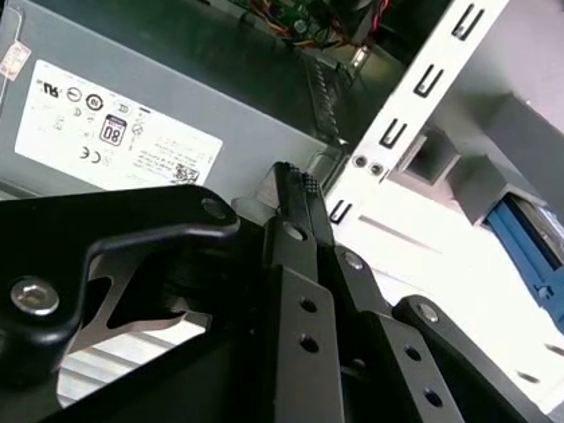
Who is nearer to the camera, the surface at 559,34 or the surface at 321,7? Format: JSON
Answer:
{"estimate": "surface at 321,7"}
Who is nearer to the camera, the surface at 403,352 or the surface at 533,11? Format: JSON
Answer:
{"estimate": "surface at 403,352"}
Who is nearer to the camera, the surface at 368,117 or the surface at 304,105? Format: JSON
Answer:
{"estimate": "surface at 368,117"}
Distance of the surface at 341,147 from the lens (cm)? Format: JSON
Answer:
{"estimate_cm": 22.2}
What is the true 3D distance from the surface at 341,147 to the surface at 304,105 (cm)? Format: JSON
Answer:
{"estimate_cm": 3.6}
